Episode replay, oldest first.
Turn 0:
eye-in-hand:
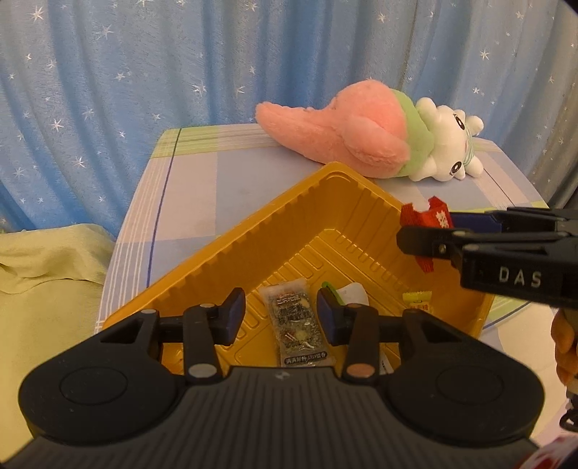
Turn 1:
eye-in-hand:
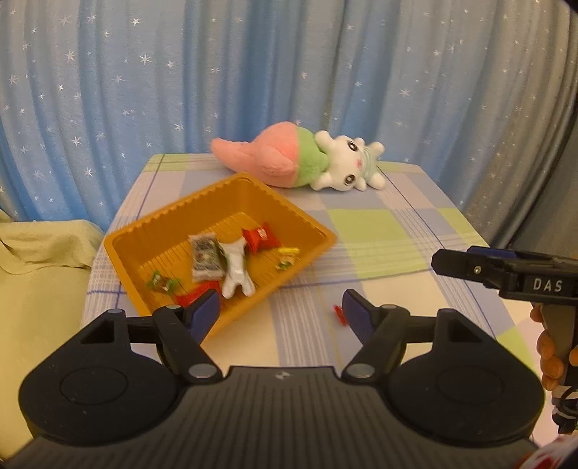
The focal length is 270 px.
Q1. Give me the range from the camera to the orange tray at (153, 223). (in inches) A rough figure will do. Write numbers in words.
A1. fifteen inches

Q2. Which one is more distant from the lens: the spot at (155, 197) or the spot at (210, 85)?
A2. the spot at (210, 85)

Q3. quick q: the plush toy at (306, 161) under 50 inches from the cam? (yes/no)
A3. yes

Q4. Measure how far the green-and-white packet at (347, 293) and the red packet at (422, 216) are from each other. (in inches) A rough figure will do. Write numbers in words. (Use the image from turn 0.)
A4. four inches

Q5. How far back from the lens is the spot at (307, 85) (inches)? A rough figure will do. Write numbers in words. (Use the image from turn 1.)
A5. twenty-four inches

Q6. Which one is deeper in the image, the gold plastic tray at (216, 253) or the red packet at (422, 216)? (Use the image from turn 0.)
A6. the gold plastic tray

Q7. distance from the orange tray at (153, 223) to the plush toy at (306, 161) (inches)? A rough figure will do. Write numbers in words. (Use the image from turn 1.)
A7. twelve inches

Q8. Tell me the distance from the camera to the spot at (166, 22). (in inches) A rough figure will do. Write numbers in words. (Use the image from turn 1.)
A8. eighteen inches

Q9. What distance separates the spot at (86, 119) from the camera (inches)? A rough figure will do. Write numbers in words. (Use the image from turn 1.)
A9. twenty-two inches

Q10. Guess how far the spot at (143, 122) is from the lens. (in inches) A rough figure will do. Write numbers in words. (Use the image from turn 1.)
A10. twenty-five inches

